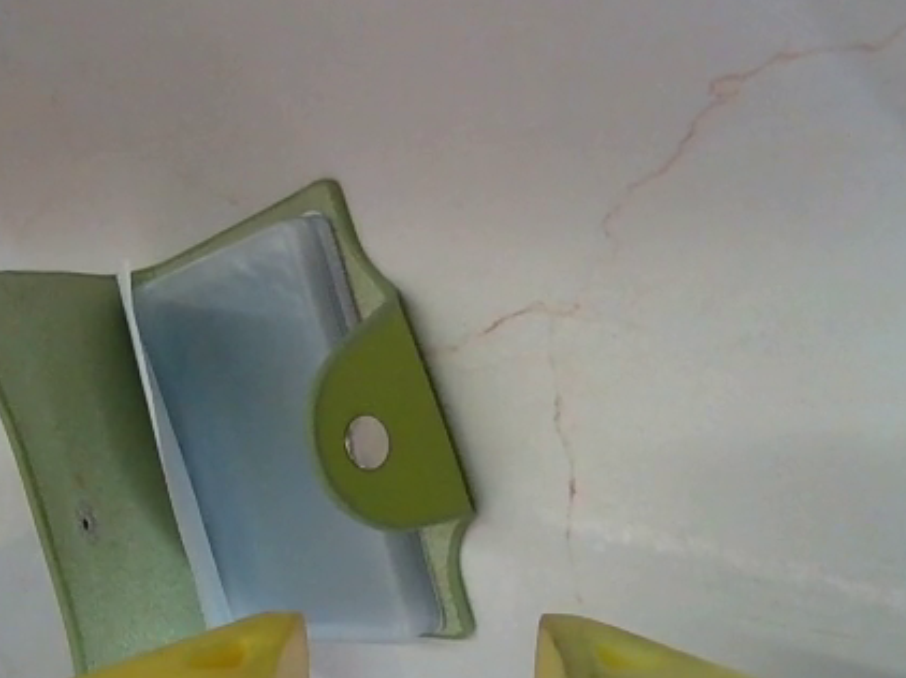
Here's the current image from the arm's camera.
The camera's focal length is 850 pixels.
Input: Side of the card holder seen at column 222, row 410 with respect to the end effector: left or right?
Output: left
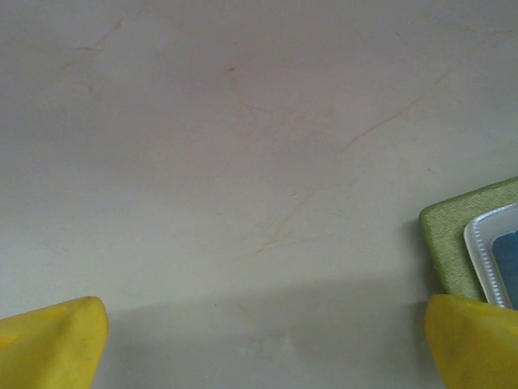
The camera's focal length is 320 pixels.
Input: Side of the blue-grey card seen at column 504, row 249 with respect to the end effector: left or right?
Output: right
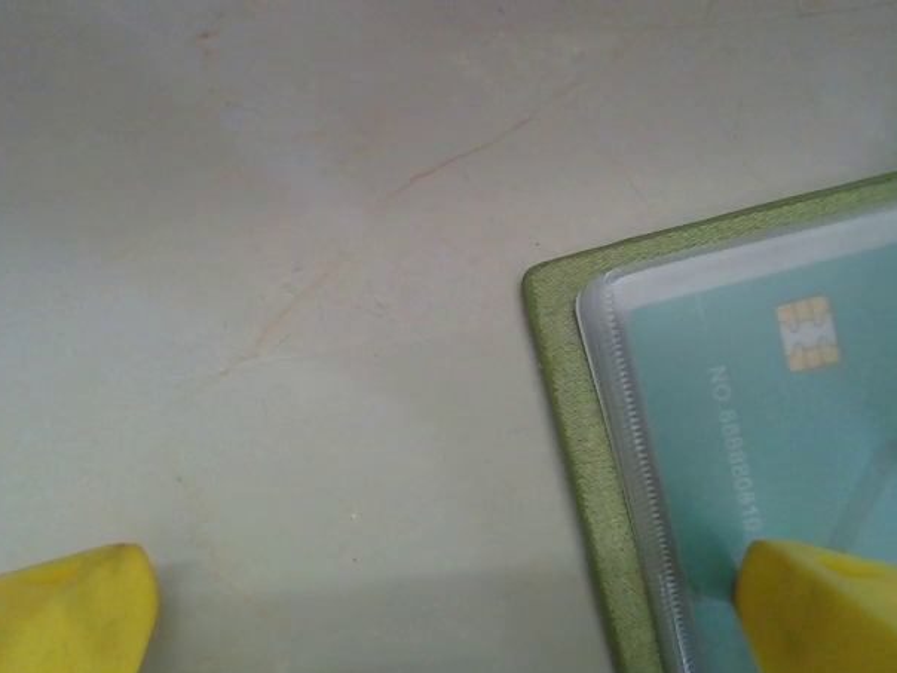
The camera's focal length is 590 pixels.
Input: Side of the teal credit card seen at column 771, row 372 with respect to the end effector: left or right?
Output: right
